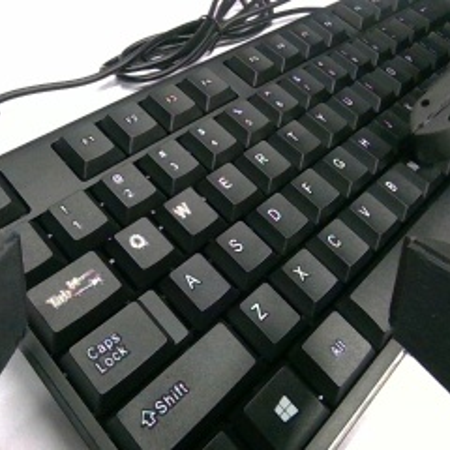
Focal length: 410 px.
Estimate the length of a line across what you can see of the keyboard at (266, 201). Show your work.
Real size ~ 13.4 cm
Edge pixels: (203, 65), (363, 408)
Apparent size = sqrt((363 - 203)**2 + (408 - 65)**2) = 378 px
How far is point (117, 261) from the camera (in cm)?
12.0
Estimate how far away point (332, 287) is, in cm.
12.3
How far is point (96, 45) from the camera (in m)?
0.20
